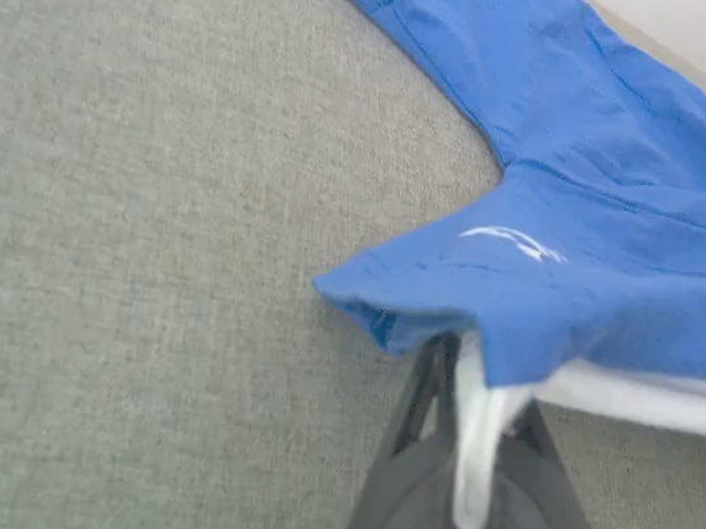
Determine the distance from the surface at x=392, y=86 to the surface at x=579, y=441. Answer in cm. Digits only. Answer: 15.2
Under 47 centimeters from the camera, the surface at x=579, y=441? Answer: yes
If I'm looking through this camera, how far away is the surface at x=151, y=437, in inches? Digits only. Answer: 6.7
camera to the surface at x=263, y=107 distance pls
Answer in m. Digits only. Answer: 0.221
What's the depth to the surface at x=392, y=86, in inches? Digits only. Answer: 10.1
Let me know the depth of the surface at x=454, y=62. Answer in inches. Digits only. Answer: 10.7
